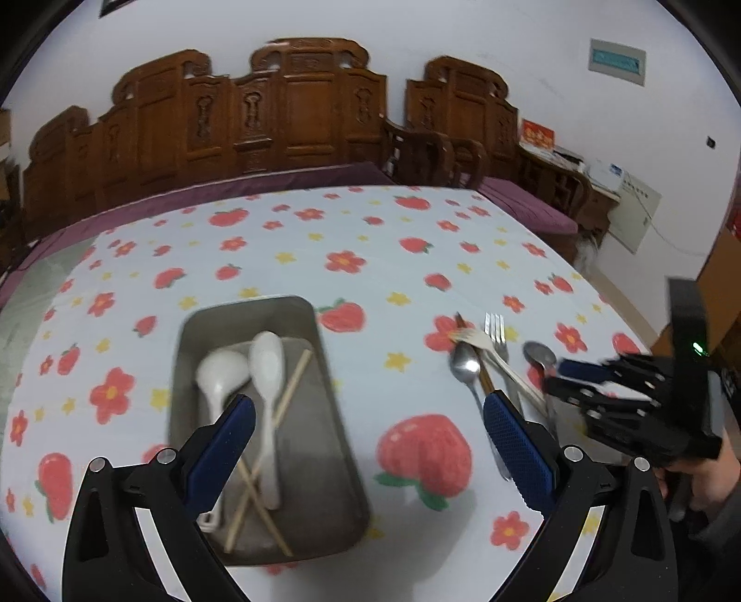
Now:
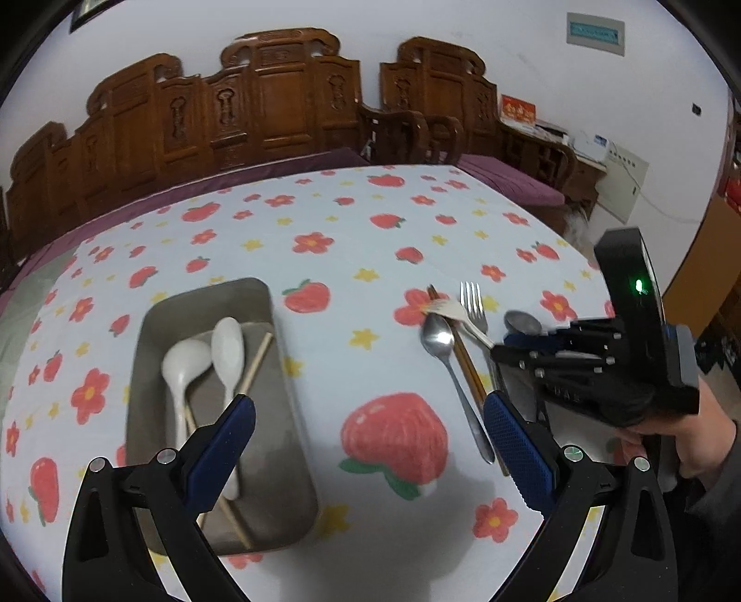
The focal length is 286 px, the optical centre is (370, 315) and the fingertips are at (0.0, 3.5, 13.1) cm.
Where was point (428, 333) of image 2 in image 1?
[458, 360]
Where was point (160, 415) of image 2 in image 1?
[194, 423]
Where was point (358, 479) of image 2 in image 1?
[392, 492]
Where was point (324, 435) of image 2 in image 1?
[362, 450]
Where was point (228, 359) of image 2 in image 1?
[267, 373]
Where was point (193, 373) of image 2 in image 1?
[231, 385]
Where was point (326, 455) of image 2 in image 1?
[363, 469]
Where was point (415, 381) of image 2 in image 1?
[443, 404]
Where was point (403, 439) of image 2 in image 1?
[432, 456]
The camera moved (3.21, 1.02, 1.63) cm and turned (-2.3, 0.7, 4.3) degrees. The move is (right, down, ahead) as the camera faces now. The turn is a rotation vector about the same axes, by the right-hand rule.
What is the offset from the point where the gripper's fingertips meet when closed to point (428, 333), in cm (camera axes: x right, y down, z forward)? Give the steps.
Same point in image 1: (458, 360)
Lens distortion: too large to triangulate
Estimated depth ~ 25.3 cm
Right of the camera ~ 5.3 cm
Down from the camera ~ 1.6 cm
From the fingertips = (right, down, depth) - fingertips = (5.3, 1.6, 25.3) - (0.0, 3.5, 13.1) = (5.3, -1.9, 12.2) cm
Would the fingertips close on that exact spot? no
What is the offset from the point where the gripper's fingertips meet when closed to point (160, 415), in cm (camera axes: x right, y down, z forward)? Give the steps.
Same point in image 1: (194, 423)
Lens distortion: too large to triangulate
Estimated depth ~ 17.6 cm
Right of the camera ~ -17.2 cm
Down from the camera ~ 8.2 cm
From the fingertips = (right, down, depth) - fingertips = (-17.2, 8.2, 17.6) - (0.0, 3.5, 13.1) = (-17.2, 4.7, 4.5) cm
Would the fingertips close on that exact spot? no
